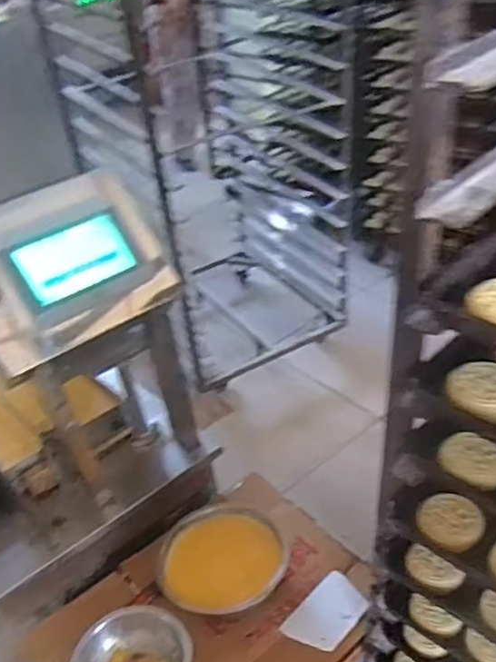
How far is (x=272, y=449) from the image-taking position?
6.686ft

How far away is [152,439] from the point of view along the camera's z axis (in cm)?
127.2

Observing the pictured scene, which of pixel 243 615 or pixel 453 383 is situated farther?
pixel 243 615

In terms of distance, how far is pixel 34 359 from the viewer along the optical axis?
0.953m

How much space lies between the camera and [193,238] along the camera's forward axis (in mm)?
2956

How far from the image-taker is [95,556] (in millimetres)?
1110

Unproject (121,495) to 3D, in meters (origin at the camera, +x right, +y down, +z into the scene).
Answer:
(-0.237, 0.318, 1.153)

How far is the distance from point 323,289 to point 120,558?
1567 millimetres

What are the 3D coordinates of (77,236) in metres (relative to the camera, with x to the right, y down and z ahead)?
(-0.327, -0.169, 1.287)

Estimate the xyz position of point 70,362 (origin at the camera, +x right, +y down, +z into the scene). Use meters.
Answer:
(-0.278, 0.060, 1.010)

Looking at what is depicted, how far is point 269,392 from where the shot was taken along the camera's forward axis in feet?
7.797

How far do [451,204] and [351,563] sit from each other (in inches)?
31.68

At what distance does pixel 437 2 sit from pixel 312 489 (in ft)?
5.209

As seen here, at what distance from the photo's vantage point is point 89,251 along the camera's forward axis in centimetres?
129.4

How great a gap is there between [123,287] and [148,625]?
0.560 metres

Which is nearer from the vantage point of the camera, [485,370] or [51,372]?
[485,370]

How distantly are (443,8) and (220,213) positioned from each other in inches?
98.34

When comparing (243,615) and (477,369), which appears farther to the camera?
(243,615)

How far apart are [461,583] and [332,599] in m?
0.368

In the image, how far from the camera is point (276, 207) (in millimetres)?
2857

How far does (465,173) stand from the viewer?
0.553 meters
